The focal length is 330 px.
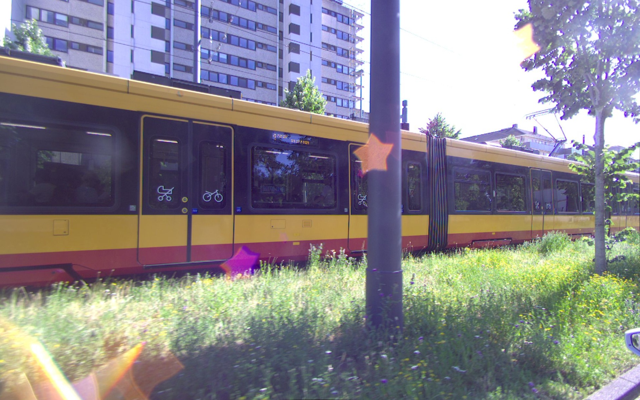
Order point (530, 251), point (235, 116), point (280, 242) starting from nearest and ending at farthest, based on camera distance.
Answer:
point (235, 116)
point (280, 242)
point (530, 251)

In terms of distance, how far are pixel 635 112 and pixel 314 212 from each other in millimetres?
5901

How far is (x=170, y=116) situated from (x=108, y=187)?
1.46 meters

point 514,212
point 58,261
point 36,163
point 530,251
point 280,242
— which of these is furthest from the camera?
point 514,212

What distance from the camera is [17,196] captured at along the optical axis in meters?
4.71

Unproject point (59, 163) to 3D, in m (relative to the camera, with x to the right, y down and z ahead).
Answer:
(-3.76, -0.53, 4.69)

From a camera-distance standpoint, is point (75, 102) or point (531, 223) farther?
point (531, 223)

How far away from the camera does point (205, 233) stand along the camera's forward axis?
577 centimetres

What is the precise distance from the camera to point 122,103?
519 centimetres

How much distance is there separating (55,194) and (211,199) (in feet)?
7.31

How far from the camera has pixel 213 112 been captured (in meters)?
5.90

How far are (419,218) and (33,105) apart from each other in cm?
800

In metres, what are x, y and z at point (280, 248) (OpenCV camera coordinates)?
(-0.84, 0.88, 6.54)

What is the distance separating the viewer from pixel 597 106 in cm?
531

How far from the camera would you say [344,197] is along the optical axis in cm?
731

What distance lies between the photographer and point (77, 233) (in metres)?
4.81

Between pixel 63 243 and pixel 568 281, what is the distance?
766 cm

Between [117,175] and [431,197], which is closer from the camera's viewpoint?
[117,175]

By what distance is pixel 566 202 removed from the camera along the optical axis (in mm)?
13009

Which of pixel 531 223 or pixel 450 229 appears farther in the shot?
pixel 531 223

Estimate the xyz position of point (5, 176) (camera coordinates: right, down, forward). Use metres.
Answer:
(-4.44, -0.35, 4.60)

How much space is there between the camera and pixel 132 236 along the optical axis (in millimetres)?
5172

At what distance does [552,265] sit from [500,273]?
0.97m
